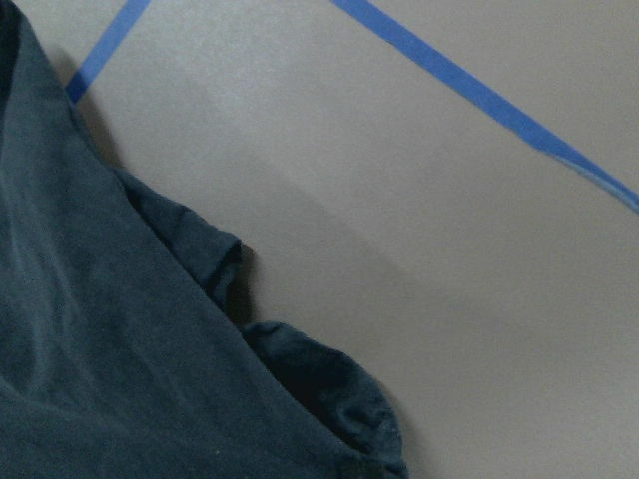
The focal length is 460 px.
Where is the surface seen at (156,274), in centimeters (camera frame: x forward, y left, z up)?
(19.6, 7.0, -1.6)

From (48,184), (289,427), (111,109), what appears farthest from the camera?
(111,109)

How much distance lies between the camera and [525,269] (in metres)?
0.201

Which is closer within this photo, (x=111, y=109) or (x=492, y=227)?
(x=492, y=227)

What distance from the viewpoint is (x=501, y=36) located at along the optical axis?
0.206 meters

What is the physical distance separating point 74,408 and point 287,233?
12.3 centimetres

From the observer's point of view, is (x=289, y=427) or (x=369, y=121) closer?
(x=289, y=427)

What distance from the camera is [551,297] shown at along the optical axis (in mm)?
200

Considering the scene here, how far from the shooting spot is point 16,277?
218 millimetres

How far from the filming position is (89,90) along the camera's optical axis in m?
0.226

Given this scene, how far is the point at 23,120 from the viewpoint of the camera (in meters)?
0.210

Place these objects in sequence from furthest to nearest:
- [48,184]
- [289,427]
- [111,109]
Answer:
1. [111,109]
2. [48,184]
3. [289,427]

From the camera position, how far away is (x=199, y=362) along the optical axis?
18.9 centimetres

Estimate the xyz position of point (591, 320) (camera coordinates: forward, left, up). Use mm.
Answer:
(198, -116, -36)

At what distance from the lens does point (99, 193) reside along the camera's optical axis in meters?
0.203

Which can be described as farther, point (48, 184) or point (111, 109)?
point (111, 109)

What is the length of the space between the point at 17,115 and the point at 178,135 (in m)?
0.073

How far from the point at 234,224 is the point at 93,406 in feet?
0.330

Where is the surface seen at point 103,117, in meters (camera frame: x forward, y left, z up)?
(0.225, 0.106, 0.059)

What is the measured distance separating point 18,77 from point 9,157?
0.124 ft

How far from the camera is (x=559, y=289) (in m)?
0.200

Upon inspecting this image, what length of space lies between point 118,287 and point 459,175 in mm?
156

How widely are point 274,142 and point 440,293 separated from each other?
0.337ft
